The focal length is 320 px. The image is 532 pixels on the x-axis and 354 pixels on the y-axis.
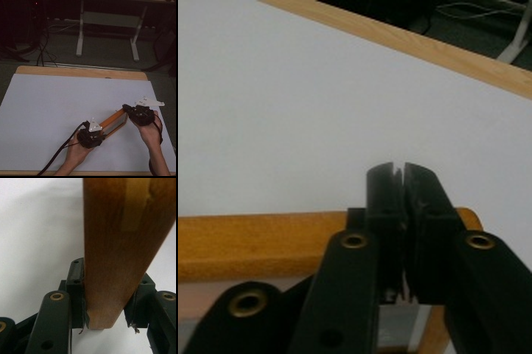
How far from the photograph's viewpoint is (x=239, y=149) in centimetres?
30.5

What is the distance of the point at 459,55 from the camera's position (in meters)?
0.438

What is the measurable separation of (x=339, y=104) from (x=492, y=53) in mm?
1488

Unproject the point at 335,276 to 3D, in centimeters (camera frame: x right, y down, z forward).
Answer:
(-0.4, 1.9, 6.0)

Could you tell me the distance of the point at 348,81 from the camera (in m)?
0.370

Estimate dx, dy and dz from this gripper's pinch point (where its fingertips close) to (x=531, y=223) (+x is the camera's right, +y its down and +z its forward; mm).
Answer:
(127, 30, 137)

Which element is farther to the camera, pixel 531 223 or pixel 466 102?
pixel 466 102

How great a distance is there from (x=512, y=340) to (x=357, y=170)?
0.797ft

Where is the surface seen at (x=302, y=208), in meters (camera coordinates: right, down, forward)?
(-0.042, 0.026, 0.262)

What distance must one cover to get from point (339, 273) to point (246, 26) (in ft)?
1.593

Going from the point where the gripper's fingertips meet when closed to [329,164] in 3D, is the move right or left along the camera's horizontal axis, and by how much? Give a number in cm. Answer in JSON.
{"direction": "left", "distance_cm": 3.6}

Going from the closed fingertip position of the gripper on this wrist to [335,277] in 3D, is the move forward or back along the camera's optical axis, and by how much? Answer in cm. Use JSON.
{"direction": "back", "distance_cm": 5.2}

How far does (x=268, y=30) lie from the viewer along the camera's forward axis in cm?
45.1

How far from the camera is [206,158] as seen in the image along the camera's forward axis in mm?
298

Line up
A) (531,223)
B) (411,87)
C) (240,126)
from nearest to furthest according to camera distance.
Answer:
(531,223)
(240,126)
(411,87)

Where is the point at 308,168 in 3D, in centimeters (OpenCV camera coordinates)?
(-4.1, -0.7, 28.8)

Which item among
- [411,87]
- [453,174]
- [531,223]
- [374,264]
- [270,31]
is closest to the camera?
[374,264]

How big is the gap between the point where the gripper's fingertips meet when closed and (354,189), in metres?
0.161

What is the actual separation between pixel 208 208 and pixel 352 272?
23.4cm

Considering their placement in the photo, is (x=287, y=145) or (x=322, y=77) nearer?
(x=287, y=145)

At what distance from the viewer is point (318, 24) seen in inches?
18.15

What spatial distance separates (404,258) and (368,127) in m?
0.250

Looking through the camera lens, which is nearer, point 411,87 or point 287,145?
point 287,145

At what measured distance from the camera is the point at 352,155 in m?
0.297

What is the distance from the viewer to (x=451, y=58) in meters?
0.433

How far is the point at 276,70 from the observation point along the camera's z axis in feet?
1.270

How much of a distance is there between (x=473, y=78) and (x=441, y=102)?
0.311 feet
